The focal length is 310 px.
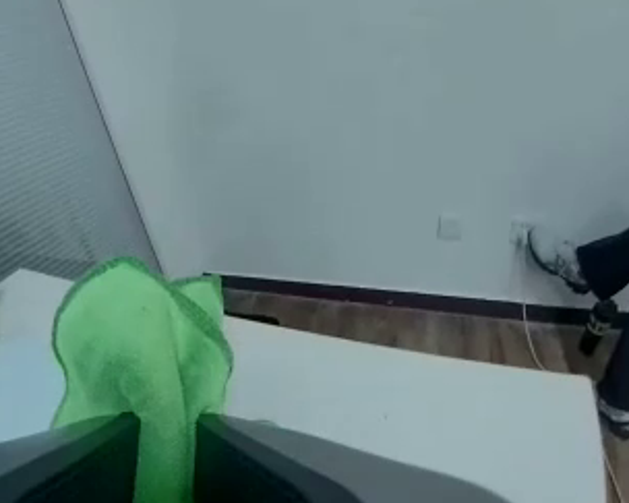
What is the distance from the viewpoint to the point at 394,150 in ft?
3.47

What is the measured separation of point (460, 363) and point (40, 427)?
28.2 cm

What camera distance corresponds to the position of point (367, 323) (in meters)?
1.35

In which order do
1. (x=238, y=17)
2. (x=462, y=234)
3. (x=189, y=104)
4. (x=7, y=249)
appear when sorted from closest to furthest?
(x=7, y=249) → (x=238, y=17) → (x=189, y=104) → (x=462, y=234)

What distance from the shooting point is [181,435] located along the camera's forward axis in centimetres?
8.8

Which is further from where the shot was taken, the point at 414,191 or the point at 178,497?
the point at 414,191

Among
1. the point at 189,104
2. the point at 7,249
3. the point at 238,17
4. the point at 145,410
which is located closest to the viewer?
the point at 145,410

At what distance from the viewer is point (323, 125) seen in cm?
103.5

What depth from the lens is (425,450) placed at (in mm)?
178

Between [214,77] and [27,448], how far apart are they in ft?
3.78

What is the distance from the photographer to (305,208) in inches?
48.00

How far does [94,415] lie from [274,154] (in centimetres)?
110.8

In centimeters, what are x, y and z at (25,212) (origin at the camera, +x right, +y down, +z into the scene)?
(-79.3, -13.0, 62.5)

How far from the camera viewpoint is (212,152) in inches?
44.33

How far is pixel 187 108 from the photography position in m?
1.03

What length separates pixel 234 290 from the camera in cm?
152.5

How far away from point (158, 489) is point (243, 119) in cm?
112.5

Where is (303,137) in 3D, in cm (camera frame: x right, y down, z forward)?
(-2.3, -38.2, 106.7)

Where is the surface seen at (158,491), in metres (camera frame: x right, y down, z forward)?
(-0.046, 0.085, 0.082)

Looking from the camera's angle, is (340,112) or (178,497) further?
(340,112)

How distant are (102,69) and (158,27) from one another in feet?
0.84

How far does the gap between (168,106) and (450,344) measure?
4.573 feet

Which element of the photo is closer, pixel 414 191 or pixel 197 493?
pixel 197 493
